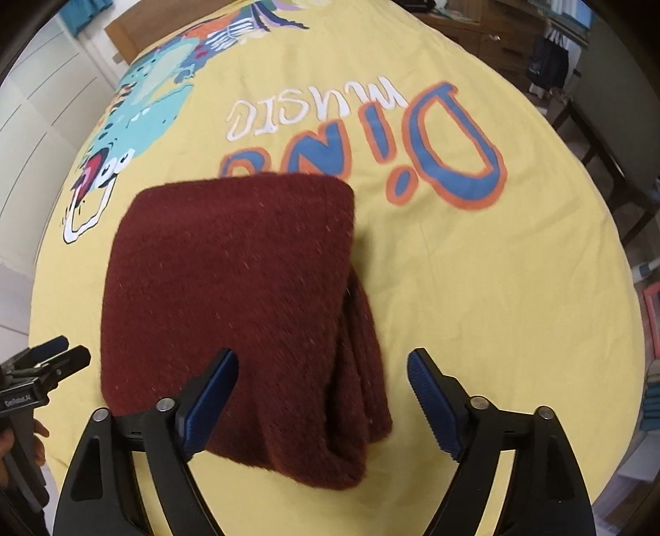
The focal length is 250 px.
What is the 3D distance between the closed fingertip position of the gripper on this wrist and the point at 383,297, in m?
0.10

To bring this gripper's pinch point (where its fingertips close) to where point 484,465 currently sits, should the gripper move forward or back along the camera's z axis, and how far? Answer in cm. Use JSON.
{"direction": "back", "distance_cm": 9.0}

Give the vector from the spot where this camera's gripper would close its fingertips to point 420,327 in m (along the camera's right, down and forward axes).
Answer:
(0.077, 0.001, 0.069)

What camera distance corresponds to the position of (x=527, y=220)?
0.20 metres

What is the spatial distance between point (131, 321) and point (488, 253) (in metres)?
0.32

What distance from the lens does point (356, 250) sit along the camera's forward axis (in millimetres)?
227

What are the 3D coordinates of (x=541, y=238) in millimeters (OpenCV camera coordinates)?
(231, -46, 196)

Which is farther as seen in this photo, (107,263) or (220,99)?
(220,99)

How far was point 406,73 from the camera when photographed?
12.49 inches

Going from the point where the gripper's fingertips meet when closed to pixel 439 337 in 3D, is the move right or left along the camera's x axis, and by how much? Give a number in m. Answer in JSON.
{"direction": "right", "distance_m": 0.094}

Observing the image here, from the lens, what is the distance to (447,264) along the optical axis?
0.21 metres

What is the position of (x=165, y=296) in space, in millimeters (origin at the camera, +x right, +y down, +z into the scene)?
(-122, 11, 168)

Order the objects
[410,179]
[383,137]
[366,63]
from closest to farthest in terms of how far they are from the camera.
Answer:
[410,179] < [383,137] < [366,63]

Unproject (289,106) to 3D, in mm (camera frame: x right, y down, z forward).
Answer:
(-52, -261, 314)

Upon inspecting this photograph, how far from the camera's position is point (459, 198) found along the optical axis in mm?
223

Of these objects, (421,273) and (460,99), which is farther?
(460,99)

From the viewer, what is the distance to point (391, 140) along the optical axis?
10.22 inches

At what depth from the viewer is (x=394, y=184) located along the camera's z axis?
23.6 cm

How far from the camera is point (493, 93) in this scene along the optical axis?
0.28m

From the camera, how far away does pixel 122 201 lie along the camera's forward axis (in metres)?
0.33

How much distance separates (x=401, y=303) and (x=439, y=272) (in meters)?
0.04

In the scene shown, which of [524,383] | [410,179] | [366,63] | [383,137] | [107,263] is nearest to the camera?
[524,383]

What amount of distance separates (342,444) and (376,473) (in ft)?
0.21

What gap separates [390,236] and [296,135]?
0.608 feet

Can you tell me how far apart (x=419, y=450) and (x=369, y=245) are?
186mm

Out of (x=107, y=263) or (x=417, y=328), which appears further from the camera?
(x=107, y=263)

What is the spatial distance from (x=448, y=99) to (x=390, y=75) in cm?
11.6
